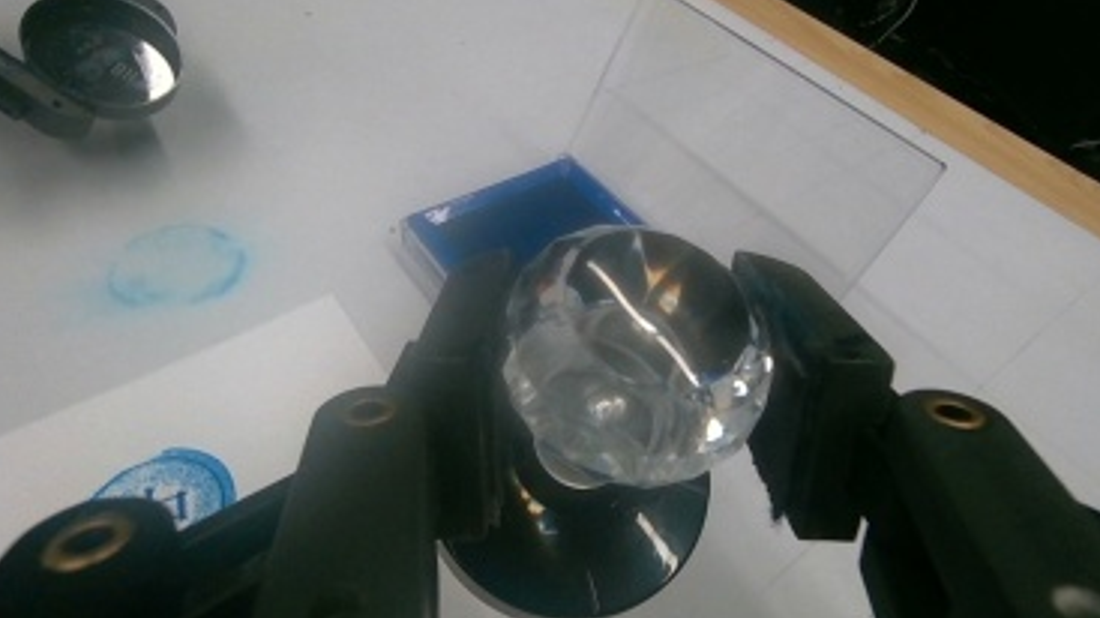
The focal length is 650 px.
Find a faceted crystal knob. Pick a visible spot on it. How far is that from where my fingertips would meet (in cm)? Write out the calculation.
Where the fingertips would meet: at (622, 325), depth ≈ 11.2 cm
Faceted crystal knob: at (636, 370), depth ≈ 8.4 cm
Ahead = object depth − fingertip depth = 8.4 − 11.2 = -2.8 cm
Right of the fingertips ≈ 0.0 cm
Down from the fingertips ≈ 0.4 cm
Straight-line distance = √(ahead² + right² + down²) = √((-2.8)² + 0.0² + 0.4²) = 2.8 cm
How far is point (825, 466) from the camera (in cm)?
7.9
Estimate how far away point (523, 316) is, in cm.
9.0
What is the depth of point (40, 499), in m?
0.189
